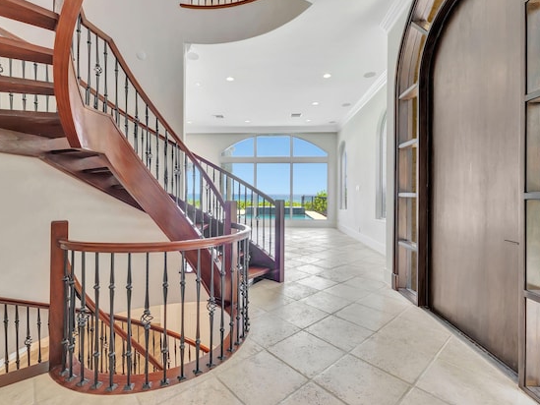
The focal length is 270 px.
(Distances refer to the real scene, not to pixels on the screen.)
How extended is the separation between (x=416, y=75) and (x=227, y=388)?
337cm

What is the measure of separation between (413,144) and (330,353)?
88.5 inches

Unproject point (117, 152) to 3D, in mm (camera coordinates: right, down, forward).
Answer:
(-1499, -490, 2543)

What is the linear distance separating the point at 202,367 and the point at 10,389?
3.82 feet

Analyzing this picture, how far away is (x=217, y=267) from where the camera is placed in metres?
3.11

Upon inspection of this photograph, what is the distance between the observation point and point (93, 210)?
140 inches

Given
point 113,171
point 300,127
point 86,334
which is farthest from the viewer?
point 300,127

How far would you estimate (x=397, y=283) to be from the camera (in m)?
3.23

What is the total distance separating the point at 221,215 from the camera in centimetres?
430

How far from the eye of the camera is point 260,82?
205 inches

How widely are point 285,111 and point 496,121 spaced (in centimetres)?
547

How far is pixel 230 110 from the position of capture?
22.7 ft

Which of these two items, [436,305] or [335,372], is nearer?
[335,372]

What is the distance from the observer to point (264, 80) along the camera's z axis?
16.8ft

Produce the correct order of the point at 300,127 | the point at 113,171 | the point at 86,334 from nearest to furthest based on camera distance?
the point at 113,171
the point at 86,334
the point at 300,127

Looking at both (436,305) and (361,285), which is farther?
(361,285)

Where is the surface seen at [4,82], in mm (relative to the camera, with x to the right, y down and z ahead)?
(-1863, -846, 1782)

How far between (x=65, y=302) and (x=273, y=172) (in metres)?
7.69

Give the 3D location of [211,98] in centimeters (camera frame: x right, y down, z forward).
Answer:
(-136, -242, 609)

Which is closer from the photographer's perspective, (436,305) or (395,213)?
(436,305)

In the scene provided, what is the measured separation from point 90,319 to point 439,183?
15.9 feet

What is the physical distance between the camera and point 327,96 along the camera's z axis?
5968mm

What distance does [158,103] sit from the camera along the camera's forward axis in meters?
4.25
